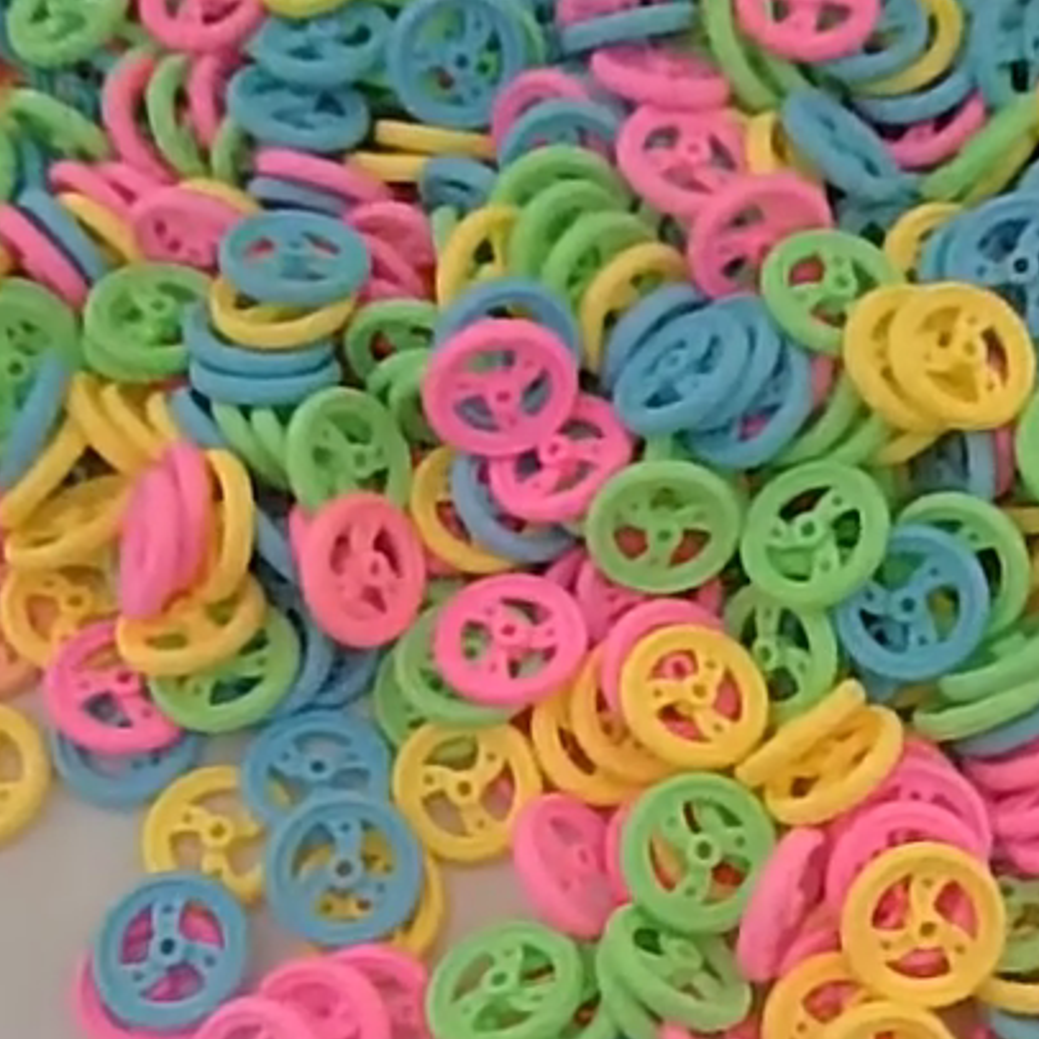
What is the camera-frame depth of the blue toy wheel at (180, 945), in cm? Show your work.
Opposite edges: (169, 874), (169, 1036)
True size across the line of sight ≈ 3.1 cm
Size in the image = 1036 − 874 = 162 px
Focal length ≈ 1510 px
Depth = focal length × true size / size in the image = 1510 × 3.1 / 162 = 28.9 cm
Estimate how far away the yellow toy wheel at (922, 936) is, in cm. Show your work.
Opposite edges: (839, 925), (1007, 925)
True size across the line of sight ≈ 3.1 cm
Size in the image = 1007 − 839 = 168 px
Depth = focal length × true size / size in the image = 1510 × 3.1 / 168 = 27.9 cm
